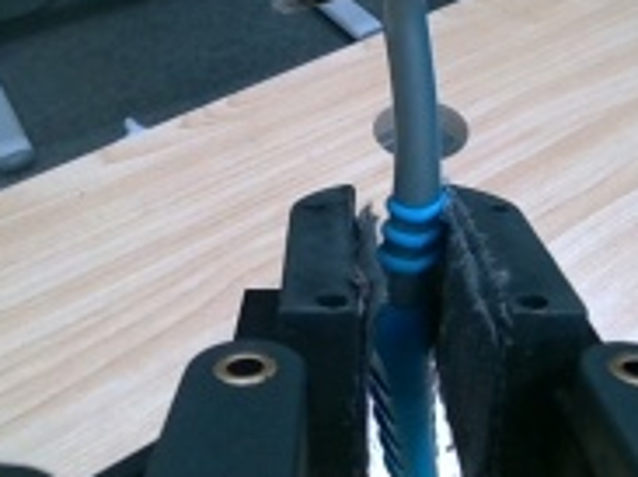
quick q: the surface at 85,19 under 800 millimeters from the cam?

No

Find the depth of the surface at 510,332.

76 millimeters, roughly.

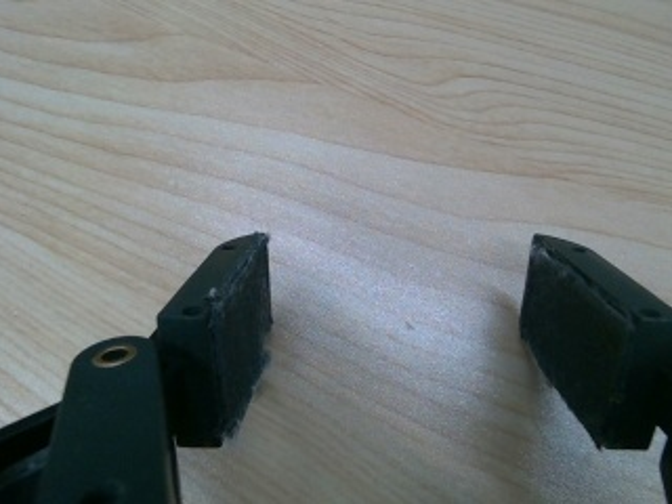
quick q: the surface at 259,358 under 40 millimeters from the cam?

No

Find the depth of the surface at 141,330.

107 millimeters, roughly.

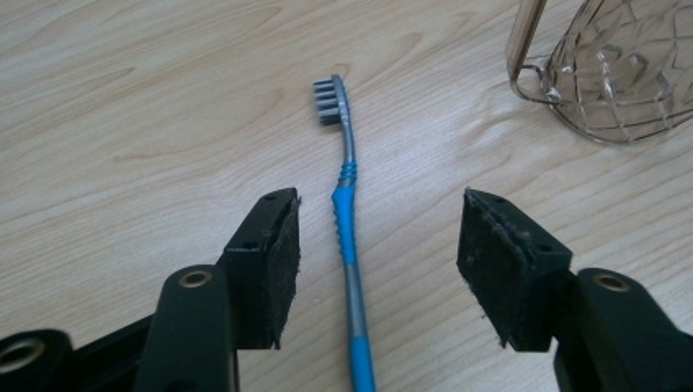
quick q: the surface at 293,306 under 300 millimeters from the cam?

Yes

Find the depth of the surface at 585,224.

170 millimeters, roughly.

